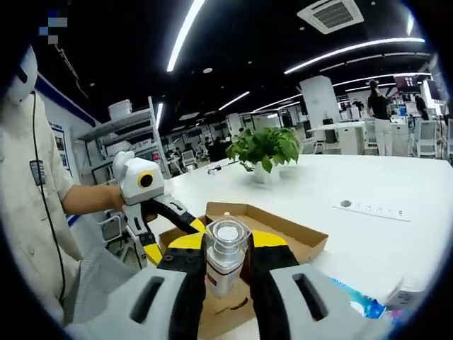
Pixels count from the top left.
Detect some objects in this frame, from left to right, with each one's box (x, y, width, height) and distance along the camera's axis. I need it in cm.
- metal shelf: [76, 108, 74, 34], 207.9 cm
- white office chair: [98, 209, 26, 35], 126.5 cm
- metal shelf: [102, 126, 51, 21], 288.6 cm
- white plastic bin: [108, 99, 24, 21], 187.5 cm
- white office chair: [182, 150, 14, 19], 531.8 cm
- green potted plant: [226, 128, 74, 55], 67.5 cm
- white office chair: [301, 138, 17, 16], 266.3 cm

